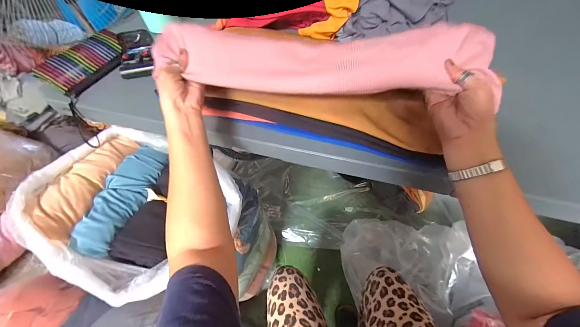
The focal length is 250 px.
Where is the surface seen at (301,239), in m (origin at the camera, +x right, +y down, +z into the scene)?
(0.049, 0.324, 1.051)

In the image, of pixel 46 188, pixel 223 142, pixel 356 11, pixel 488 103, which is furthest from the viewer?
pixel 46 188

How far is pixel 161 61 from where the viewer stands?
14.84 inches

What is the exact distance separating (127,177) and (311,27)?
615 mm

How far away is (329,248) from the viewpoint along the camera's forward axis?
3.487 ft

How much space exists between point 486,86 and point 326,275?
87.3cm

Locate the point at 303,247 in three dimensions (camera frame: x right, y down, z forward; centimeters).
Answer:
(5.7, 35.8, 104.5)

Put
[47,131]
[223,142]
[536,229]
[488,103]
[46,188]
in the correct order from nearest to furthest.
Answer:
[536,229] → [488,103] → [223,142] → [46,188] → [47,131]

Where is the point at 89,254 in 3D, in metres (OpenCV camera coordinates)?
(-0.461, 0.210, 0.568)

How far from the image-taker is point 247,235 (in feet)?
2.144

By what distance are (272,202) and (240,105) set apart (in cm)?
74.1

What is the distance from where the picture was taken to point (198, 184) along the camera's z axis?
34.0 centimetres

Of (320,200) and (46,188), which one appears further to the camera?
(320,200)

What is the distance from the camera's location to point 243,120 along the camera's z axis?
0.473 meters

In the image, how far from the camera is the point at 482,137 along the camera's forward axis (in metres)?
0.283

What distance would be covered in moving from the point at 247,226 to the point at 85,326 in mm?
486

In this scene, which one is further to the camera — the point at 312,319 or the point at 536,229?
the point at 312,319

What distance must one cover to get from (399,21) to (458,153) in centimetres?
40.1

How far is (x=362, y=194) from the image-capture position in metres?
1.090

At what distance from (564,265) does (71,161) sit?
0.982 m

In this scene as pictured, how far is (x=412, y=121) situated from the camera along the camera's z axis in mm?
440

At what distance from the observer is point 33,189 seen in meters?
0.614

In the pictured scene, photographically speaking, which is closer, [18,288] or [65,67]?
[65,67]
